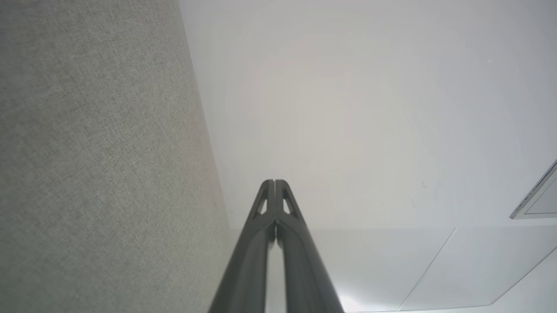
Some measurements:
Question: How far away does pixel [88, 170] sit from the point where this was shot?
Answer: 14.6 centimeters

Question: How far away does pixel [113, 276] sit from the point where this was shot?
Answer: 16.8 centimeters

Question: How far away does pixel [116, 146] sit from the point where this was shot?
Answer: 17.1 centimeters

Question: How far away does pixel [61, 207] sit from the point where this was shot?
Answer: 12.7 centimeters

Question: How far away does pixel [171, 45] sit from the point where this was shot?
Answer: 26.5 centimeters

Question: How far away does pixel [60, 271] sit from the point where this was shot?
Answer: 12.6 centimeters

